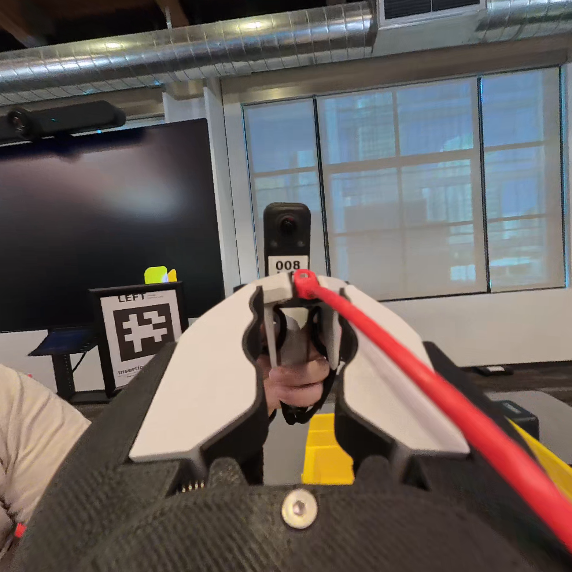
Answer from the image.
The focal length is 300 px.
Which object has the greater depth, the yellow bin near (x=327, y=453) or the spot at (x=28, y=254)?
the spot at (x=28, y=254)
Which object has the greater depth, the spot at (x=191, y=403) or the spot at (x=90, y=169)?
the spot at (x=90, y=169)
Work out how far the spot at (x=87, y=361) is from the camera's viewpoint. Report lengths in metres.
2.8m
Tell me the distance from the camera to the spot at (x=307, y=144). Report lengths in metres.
3.0m
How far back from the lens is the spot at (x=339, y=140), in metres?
3.0m
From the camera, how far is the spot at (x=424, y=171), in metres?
2.9m
